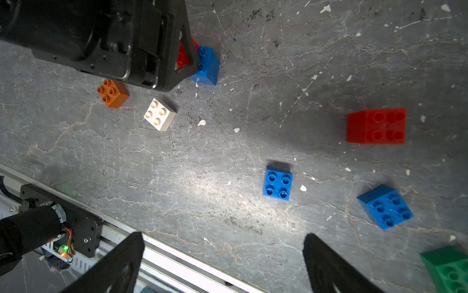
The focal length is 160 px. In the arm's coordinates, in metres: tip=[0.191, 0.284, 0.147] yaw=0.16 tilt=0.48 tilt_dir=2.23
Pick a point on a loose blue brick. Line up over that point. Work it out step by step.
Loose blue brick: at (277, 183)
Spot straight below the gripper: (250, 181)
Gap right in the picture ~ 0.036 m
Gap up in the picture ~ 0.005 m
Picture right, in the arm's axes = (cos(yaw), sin(yaw)) = (cos(0.16), sin(0.16)) = (0.987, 0.159)
Picture up, in the arm's axes = (-sin(yaw), cos(yaw)) = (-0.159, 0.987)
Move = gap right * picture right + gap up * picture up = 0.036 * (0.987, 0.159) + 0.005 * (-0.159, 0.987) = (0.035, 0.011) m
New position = tip + move = (0.191, 0.284) + (0.035, 0.011) = (0.226, 0.295) m
Length of the move = sqrt(0.035**2 + 0.011**2) = 0.037 m
Lined up before moving (within 0.02 m)? 0.037 >= 0.02, so no
